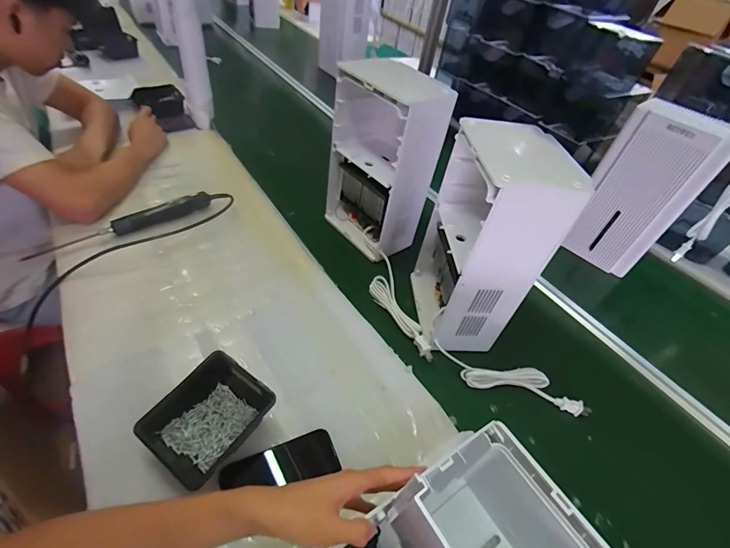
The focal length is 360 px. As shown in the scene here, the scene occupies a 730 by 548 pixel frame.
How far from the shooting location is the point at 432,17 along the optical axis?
1.485 meters

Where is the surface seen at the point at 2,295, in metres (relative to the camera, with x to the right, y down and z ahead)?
(-0.861, 0.051, 0.866)

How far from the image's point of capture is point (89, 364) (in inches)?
21.37

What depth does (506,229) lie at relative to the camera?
0.490 m

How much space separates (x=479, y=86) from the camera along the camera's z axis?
149.2 cm

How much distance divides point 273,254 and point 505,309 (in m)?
0.489

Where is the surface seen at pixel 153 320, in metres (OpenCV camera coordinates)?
(-0.362, 0.079, 0.623)

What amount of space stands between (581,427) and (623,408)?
0.241 ft

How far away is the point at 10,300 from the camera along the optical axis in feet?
2.888

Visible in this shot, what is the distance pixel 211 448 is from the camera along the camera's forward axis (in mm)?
493

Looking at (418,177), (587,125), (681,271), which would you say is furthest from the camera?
(587,125)

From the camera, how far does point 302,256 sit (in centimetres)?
80.6

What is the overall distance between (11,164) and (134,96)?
1.954ft

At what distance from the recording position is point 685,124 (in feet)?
2.428

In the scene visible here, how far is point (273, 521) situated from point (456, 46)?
1.685 m

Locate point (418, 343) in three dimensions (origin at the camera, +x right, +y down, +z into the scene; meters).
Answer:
(0.099, 0.129, 0.672)

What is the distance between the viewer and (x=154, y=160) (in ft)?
3.207

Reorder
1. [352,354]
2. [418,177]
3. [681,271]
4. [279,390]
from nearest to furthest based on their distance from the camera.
1. [279,390]
2. [352,354]
3. [418,177]
4. [681,271]

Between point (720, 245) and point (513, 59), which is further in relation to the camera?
point (513, 59)

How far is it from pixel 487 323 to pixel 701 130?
1.961ft

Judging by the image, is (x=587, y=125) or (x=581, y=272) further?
(x=587, y=125)

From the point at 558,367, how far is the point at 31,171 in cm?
103.9
